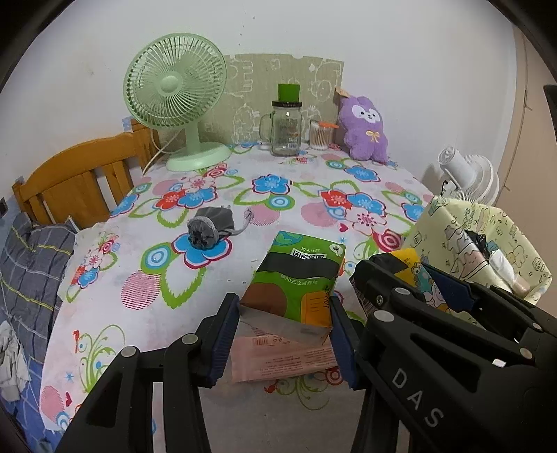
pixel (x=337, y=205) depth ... 34.0 cm
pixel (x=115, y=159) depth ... 49.9 cm
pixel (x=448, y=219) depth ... 15.9 cm
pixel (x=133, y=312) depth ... 18.5 cm
